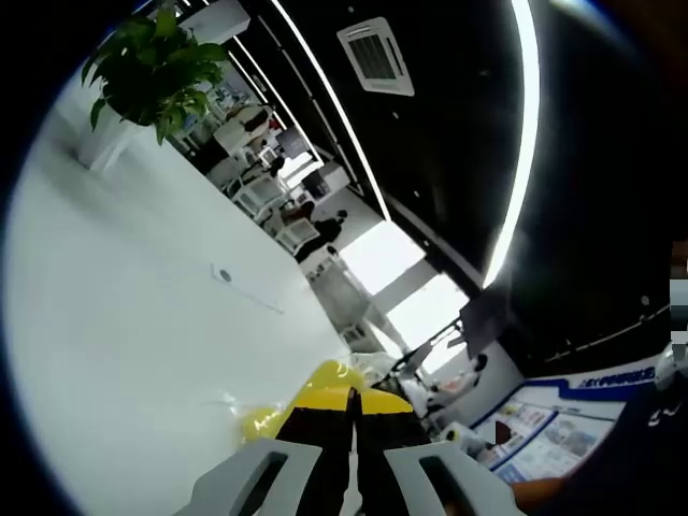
The range from the camera to the spot at x=430, y=249 is 5.15 m.
The spot at x=525, y=255 sits 2.44 m from the camera.
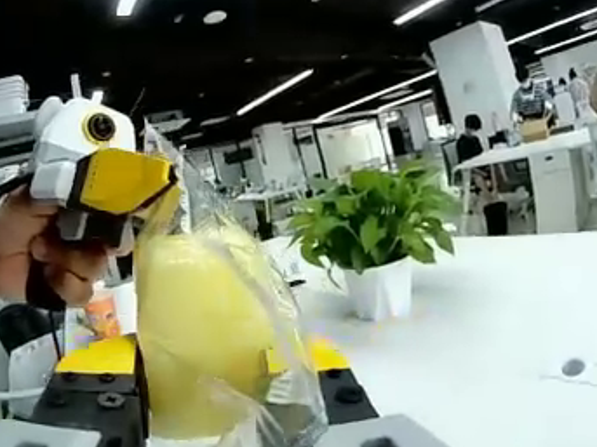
The range from the camera to the spot at x=23, y=105 is 1.79 m.
The spot at x=305, y=300 sits 0.98 m from the camera.
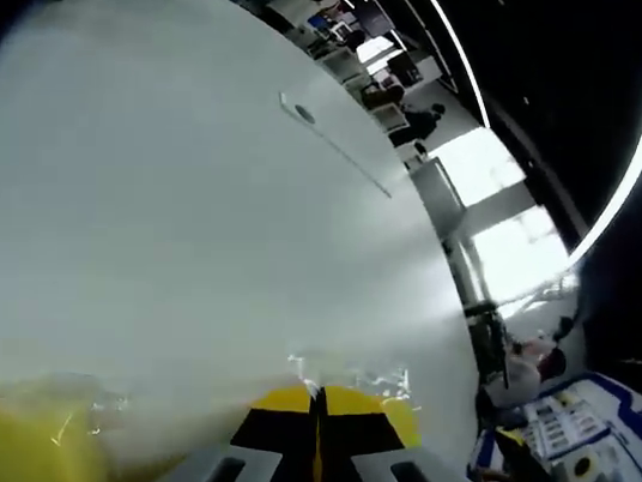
The range from the camera to the spot at x=395, y=67 is 2.72 m.
The spot at x=209, y=416 sits 0.08 m from the camera.
